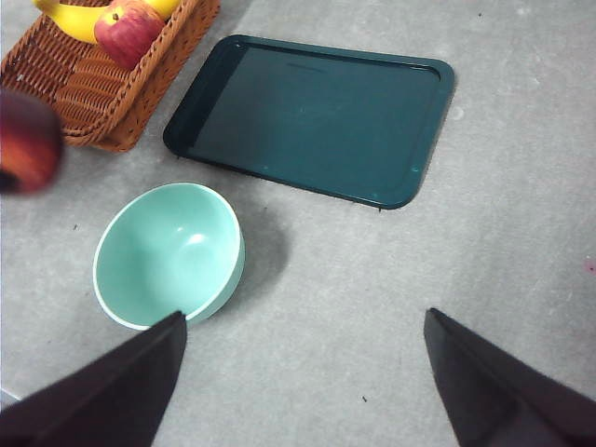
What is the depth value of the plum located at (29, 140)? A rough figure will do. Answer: About 22 cm
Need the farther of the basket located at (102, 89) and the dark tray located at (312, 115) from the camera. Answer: The basket
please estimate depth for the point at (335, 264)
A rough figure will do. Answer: About 35 cm
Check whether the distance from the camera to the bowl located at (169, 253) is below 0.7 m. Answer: Yep
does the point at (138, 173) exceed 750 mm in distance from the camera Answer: Nope
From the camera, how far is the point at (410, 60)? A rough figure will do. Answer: About 41 cm
